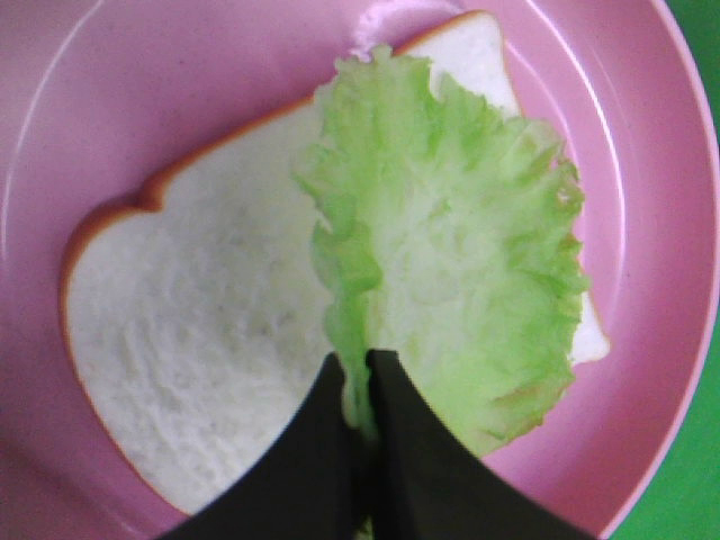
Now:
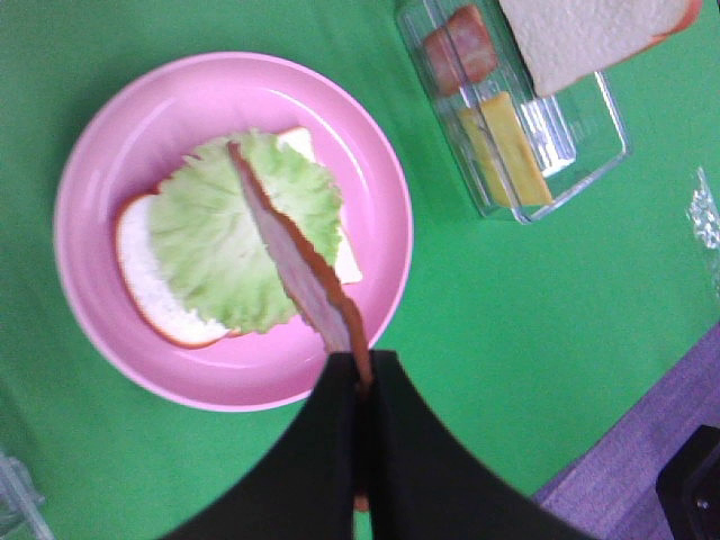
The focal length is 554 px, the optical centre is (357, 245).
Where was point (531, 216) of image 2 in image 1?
out of view
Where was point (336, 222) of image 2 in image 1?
[571, 243]
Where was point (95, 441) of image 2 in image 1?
out of view
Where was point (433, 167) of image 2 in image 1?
out of view
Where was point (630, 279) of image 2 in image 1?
out of view
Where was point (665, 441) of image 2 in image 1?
out of view
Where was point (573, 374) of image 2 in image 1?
out of view
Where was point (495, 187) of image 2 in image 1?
out of view
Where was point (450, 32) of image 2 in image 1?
out of view
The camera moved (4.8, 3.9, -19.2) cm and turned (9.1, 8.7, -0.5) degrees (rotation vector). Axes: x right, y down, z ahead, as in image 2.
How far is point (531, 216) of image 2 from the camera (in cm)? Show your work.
In image 1: out of view, so can't triangulate
Depth ≈ 39.9 cm
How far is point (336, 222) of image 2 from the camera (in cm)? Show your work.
In image 1: (571, 243)
Lens distortion: small
With the camera's turn undone = (571, 243) rotated by (-9.1, -8.7, 0.5) degrees = (480, 331)
Disparity in x = 480 − 336 = 144 px
Pixels from centre = 480 − 357 = 123 px
Depth = (focal length × move right − pixels from centre × move ahead) ÷ disparity = (554 × 4.8 − 123 × (-19.2)) ÷ 144 = (2659.2 − (-2361.6)) ÷ 144 = 5020.8 ÷ 144 = 34.9 cm
